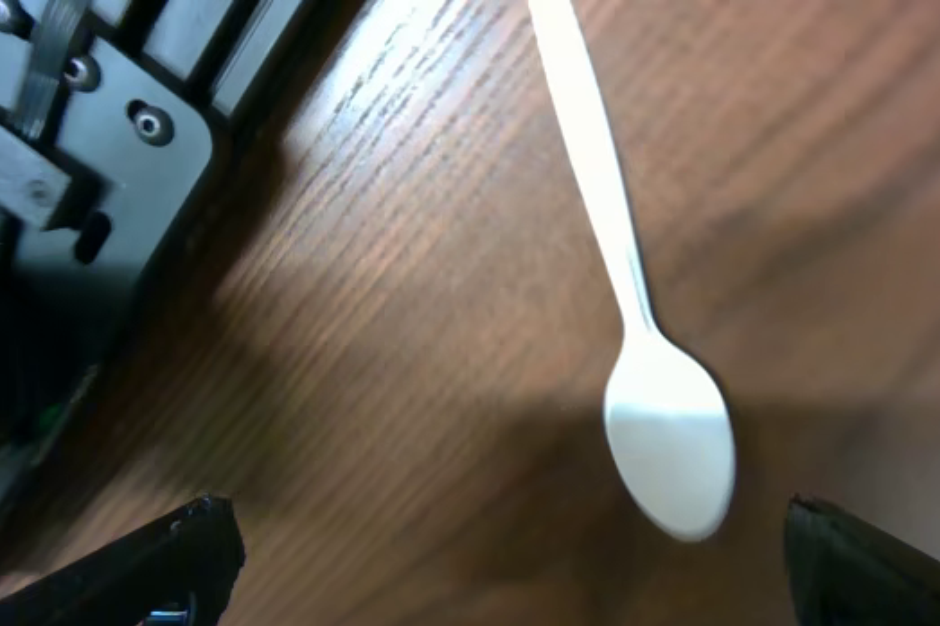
Tell me whether the jaws would still fall short of the loose white plastic spoon seen at (669, 441) once pushed 200 mm along their axis. True or false?
false

how far is the loose white plastic spoon seen at (669, 441) off the gripper centerline, left or right?
It comes to 56 mm to the right.

